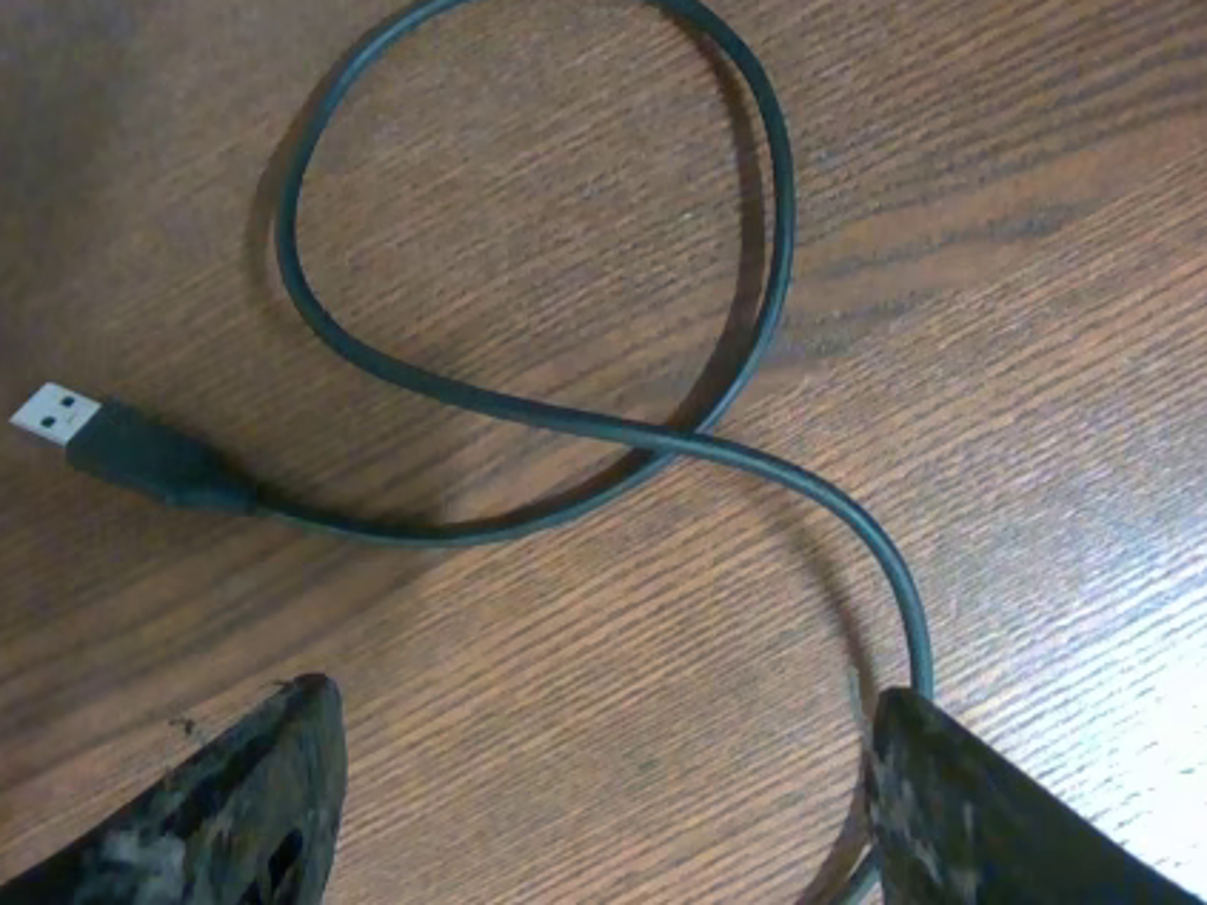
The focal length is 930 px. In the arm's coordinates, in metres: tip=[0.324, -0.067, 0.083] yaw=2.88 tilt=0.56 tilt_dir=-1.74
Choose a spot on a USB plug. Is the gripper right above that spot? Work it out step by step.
USB plug: pixel (124, 446)
Going straight down, the gripper lands at: (642, 622)
Error right in the picture ≈ -0.106 m
Error up in the picture ≈ 0.035 m
Picture right, in the arm's axes = (cos(yaw), sin(yaw)) = (cos(2.88), sin(2.88)) = (-0.966, 0.259)
Picture up, in the arm's axes = (-sin(yaw), cos(yaw)) = (-0.259, -0.966)
Move = error right * picture right + error up * picture up = -0.106 * (-0.966, 0.259) + 0.035 * (-0.259, -0.966) = (0.093, -0.061) m
New position = tip + move = (0.324, -0.067) + (0.093, -0.061) = (0.417, -0.128) m
Length of the move = sqrt(0.093^2 + (-0.061)^2) = 0.111 m
Lined up (within 0.02 m)? 0.111 >= 0.02, so no
